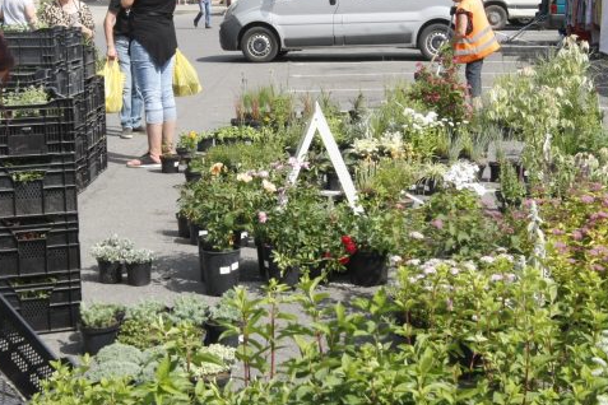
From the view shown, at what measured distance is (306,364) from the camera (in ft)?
12.0

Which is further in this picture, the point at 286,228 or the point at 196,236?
the point at 196,236

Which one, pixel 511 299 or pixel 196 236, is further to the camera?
pixel 196 236

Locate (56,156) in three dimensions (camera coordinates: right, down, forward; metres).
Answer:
(-1.34, -0.25, 5.82)

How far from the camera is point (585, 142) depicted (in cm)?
887

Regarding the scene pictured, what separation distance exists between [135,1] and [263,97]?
2.39 metres

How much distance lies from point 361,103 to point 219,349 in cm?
722

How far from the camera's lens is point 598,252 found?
5.10 metres

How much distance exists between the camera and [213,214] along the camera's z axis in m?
6.69

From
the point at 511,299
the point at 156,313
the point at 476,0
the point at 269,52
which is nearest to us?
the point at 511,299

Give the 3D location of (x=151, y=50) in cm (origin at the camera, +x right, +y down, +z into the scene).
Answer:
(-136, -136, 960)

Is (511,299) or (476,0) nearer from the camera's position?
(511,299)

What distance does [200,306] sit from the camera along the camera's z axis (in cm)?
533

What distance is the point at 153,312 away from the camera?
17.2 feet

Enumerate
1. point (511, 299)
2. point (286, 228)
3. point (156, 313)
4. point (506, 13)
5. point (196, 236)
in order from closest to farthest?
1. point (511, 299)
2. point (156, 313)
3. point (286, 228)
4. point (196, 236)
5. point (506, 13)

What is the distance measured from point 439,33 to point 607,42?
10.7 feet

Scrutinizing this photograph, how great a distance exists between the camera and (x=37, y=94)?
24.0 feet

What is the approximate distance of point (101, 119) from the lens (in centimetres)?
1054

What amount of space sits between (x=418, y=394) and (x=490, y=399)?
14.1 inches

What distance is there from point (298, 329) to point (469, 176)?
358 centimetres

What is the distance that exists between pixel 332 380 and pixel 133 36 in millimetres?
6643

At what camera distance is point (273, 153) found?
340 inches

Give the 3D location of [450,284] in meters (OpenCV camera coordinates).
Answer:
(0.63, 0.36, 4.75)
